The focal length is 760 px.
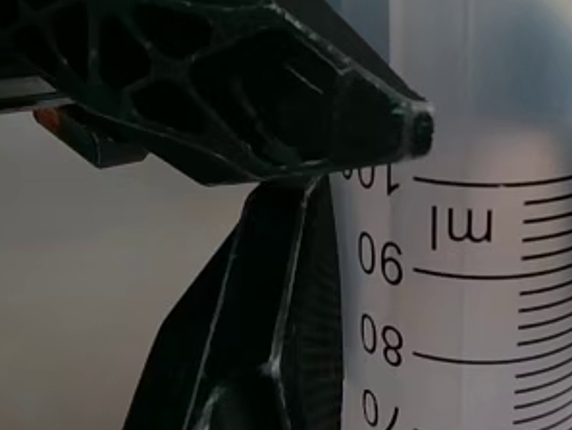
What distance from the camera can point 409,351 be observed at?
86mm

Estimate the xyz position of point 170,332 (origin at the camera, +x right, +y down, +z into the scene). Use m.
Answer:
(-0.010, 0.010, 0.069)

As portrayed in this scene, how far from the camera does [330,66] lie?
7.0 cm

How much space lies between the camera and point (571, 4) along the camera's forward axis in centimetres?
7.0

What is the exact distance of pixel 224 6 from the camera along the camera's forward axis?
0.077m

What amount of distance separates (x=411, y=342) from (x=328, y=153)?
2.6cm

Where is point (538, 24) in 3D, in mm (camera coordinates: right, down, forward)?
(25, -18, 70)

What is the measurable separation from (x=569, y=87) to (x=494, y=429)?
40mm

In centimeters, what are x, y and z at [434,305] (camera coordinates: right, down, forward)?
(1.6, 1.0, 8.2)

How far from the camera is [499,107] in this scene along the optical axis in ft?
0.239

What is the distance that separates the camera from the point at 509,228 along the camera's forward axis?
7.7 centimetres

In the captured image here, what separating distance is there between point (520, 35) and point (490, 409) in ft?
0.138

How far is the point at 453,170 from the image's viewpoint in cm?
7.6

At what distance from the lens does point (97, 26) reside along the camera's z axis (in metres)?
0.094

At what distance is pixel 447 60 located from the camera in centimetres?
7.3

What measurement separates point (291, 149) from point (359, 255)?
16mm

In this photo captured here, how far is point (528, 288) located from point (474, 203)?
0.038 ft
